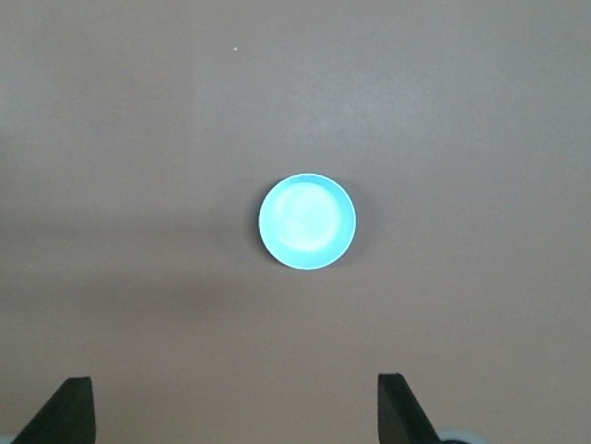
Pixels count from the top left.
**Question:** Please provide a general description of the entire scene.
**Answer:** A small, round, light blue dish resembling a bowl rests on a plain greyish-brown surface. Two dark gripper fingers extend into view from the bottom edge of the picture. The rest of the surface is largely empty, apart from a few tiny specks and soft shadows.

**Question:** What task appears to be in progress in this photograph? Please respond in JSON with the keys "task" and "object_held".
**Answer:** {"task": "possibly approaching a small light blue bowl in order to grasp it", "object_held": false}

**Question:** Estimate the real-world distance between the spot at pixel x=129, y=4 and the blue bowl located at x=309, y=222.
**Answer:** 0.365 metres.

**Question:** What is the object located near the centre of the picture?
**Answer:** It is a small, round, light blue bowl.

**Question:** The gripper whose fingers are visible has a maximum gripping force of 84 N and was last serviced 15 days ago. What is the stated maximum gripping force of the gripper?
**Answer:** The stated maximum gripping force of the gripper is 84 N.

